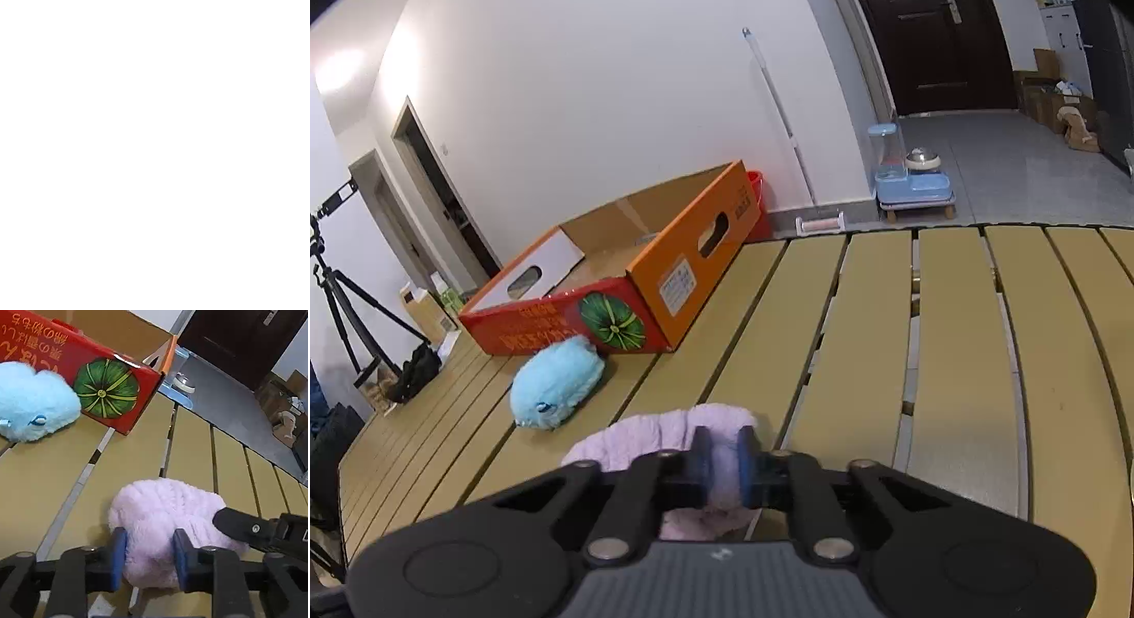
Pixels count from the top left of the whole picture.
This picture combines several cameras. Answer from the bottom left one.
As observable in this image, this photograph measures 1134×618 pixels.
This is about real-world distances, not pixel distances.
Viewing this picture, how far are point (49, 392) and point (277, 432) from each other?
106.40 inches

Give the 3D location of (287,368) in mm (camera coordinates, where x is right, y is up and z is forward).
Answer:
(1709, 1220, 3424)

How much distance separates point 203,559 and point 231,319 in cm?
373.8

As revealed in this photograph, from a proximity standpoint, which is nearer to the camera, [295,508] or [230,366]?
[295,508]

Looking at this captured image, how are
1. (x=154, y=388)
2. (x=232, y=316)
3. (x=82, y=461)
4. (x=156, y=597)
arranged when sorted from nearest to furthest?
(x=156, y=597) → (x=82, y=461) → (x=154, y=388) → (x=232, y=316)

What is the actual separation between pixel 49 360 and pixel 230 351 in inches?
142.59

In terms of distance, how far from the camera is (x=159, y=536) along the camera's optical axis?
0.142 metres

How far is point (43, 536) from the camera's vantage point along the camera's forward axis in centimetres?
15.9

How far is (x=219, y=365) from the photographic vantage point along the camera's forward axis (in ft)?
11.727

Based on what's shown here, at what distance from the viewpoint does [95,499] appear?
0.664ft

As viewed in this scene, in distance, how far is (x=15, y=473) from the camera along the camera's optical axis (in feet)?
0.593

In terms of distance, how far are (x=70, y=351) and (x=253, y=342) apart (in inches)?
143.93

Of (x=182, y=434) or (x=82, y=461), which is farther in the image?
(x=182, y=434)

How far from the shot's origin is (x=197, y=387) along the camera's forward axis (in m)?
2.660

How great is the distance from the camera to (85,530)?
0.178 meters

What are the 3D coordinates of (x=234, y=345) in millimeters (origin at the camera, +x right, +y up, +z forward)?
(999, 1468, 3406)

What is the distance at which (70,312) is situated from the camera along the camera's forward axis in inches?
16.55
